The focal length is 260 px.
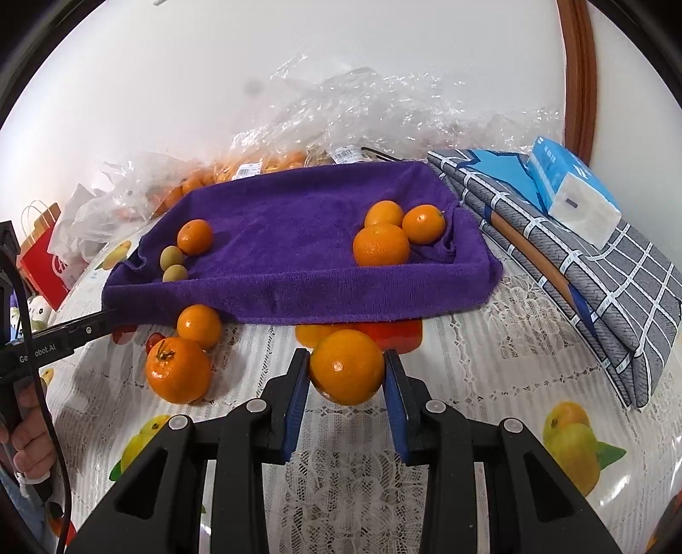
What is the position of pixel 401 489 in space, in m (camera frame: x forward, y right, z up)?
(0.095, 0.026, -0.094)

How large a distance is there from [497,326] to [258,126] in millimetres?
467

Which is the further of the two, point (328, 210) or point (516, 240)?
point (328, 210)

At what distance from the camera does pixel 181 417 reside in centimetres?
6.5

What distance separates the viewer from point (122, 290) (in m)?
0.169

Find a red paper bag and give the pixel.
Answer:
(41, 256)

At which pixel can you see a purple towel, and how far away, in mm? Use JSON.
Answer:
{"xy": [299, 239], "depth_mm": 241}

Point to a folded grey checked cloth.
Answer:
(597, 273)

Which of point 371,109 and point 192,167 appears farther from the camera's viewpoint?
point 192,167

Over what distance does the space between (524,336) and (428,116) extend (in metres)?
0.378

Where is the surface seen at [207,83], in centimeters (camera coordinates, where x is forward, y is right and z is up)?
(32.6, -26.1, 38.8)

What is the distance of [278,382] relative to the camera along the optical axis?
9.2 cm

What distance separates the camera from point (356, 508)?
0.090 metres

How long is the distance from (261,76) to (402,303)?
46.4cm

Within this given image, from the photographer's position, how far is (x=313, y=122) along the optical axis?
0.367 meters

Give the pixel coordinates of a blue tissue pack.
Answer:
(571, 192)

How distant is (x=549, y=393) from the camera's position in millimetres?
113

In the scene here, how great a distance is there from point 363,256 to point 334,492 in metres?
0.147

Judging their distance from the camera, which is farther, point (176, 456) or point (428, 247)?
point (428, 247)

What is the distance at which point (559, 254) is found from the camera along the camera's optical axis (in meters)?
0.143

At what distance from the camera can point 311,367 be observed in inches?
4.25
